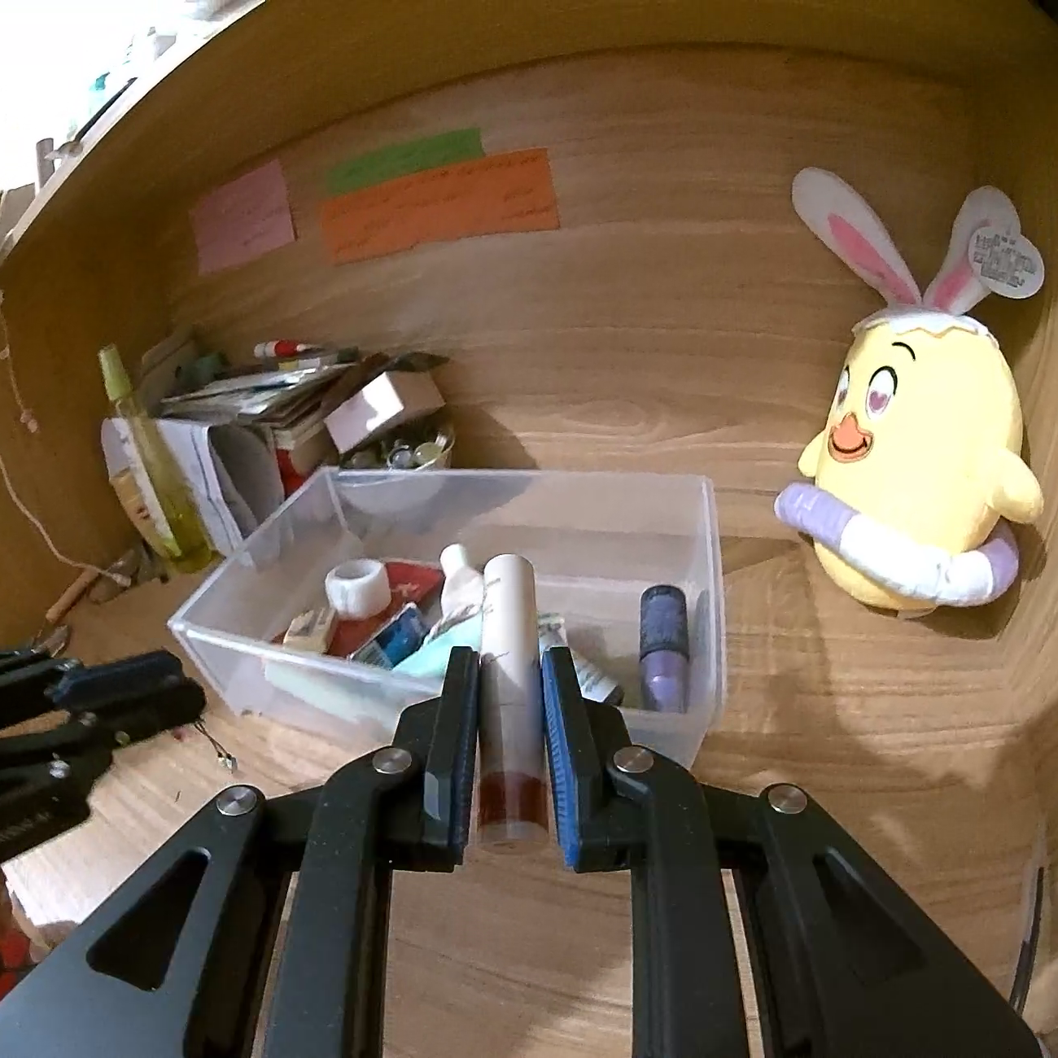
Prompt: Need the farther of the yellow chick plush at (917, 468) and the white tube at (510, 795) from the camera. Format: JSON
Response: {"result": "yellow chick plush"}

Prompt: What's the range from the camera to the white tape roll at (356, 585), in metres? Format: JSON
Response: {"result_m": 0.286}

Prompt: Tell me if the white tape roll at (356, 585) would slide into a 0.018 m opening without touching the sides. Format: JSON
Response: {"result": false}

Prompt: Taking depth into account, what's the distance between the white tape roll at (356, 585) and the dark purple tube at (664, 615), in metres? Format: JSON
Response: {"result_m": 0.173}

